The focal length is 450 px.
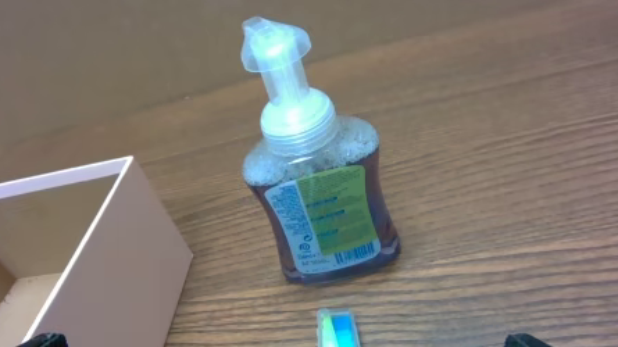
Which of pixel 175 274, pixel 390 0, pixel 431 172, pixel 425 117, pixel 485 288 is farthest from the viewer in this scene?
pixel 390 0

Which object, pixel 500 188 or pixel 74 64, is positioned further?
pixel 74 64

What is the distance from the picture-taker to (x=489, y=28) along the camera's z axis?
556mm

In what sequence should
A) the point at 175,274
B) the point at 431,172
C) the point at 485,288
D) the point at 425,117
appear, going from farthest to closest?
the point at 425,117 > the point at 431,172 > the point at 175,274 > the point at 485,288

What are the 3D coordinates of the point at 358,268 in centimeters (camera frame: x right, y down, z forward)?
(3.3, 6.4, 30.2)

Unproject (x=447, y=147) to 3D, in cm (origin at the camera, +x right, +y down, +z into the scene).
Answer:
(11.8, -2.2, 39.6)

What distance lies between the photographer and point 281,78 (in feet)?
0.787

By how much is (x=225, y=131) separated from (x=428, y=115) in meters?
0.227

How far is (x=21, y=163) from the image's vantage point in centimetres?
60.9

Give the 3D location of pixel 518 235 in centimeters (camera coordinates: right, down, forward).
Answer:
(13.7, 4.1, 30.3)

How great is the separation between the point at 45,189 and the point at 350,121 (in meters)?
0.236

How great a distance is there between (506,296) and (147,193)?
24.1 cm

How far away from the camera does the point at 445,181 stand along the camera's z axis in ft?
1.191

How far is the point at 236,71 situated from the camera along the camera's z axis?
2.023 ft

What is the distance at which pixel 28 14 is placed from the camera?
564 millimetres

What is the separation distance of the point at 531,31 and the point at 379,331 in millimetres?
409

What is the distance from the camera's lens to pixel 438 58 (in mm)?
528

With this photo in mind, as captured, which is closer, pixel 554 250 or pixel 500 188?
pixel 554 250

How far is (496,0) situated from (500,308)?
1.414 ft

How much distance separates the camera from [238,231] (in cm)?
37.7

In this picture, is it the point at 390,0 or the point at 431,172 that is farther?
the point at 390,0

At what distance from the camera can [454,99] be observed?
45.2cm

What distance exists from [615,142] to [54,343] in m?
0.390
